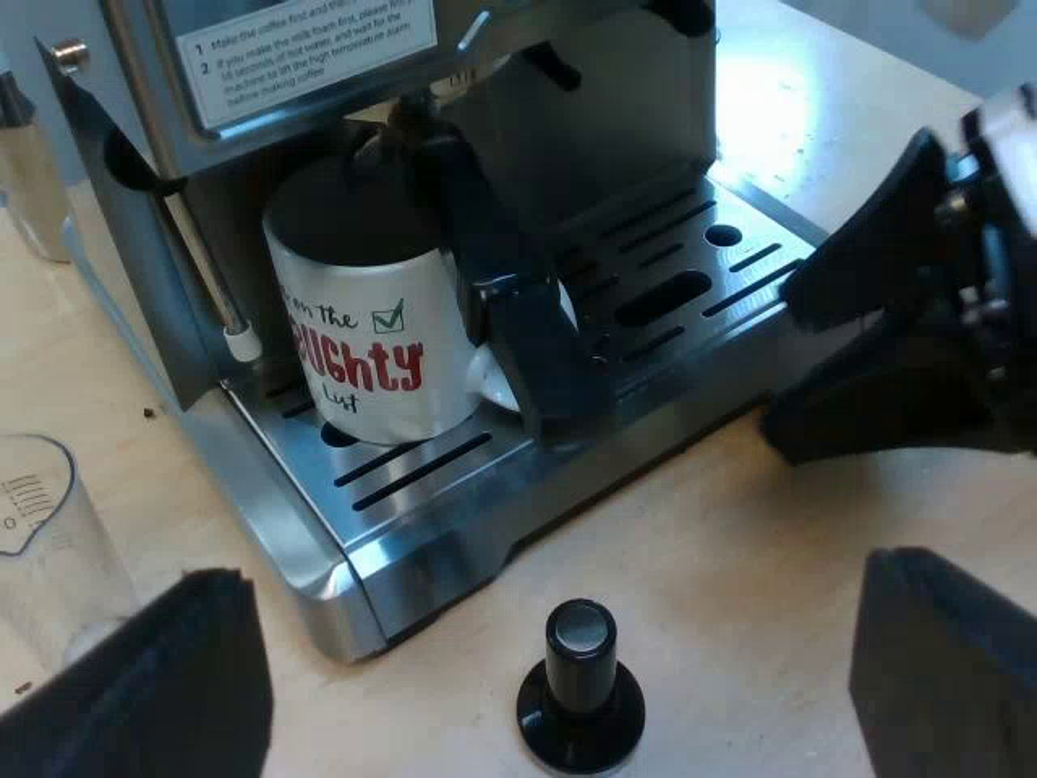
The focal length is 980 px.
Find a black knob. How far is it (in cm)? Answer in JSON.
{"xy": [580, 688], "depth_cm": 34.2}
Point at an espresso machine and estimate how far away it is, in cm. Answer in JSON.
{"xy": [308, 65], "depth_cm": 25.1}
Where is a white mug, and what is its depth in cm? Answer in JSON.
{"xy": [360, 333], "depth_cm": 35.9}
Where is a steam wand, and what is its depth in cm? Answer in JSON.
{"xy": [219, 284], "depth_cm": 38.6}
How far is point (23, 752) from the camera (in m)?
0.077
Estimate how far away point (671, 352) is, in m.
0.444
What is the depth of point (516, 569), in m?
0.432
